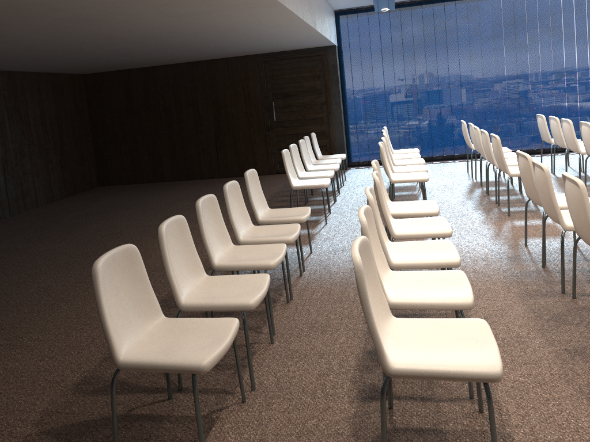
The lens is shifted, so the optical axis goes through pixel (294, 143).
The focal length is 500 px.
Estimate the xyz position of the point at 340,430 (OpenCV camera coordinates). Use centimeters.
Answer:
(21, 131, 230)

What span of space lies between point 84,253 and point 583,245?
5093mm

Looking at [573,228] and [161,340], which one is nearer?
[161,340]

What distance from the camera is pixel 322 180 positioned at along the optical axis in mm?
6317

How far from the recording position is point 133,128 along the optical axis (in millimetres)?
10770

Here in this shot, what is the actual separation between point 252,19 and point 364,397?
4324 mm

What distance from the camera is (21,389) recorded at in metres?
2.93

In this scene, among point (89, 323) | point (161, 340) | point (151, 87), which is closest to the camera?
point (161, 340)

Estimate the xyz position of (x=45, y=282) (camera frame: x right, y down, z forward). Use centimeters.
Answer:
(-239, 134, 483)

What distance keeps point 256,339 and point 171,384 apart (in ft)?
2.03

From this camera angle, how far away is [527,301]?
3425mm

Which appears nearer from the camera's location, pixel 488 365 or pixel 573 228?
pixel 488 365

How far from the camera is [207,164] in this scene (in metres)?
10.5

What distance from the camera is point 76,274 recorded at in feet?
16.4

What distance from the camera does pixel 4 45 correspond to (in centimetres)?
593

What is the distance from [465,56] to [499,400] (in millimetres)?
8070

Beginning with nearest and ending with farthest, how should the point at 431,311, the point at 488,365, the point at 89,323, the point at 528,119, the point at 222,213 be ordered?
the point at 488,365
the point at 431,311
the point at 89,323
the point at 222,213
the point at 528,119

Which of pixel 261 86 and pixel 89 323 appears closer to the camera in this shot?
pixel 89 323

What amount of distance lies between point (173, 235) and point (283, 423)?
1.18m

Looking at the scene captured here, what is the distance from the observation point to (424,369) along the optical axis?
190 centimetres

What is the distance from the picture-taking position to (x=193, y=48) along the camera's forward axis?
8099mm

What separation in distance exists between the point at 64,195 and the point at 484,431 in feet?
30.8

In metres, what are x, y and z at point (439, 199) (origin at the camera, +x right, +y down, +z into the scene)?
(1.90, 0.75, 6.66)
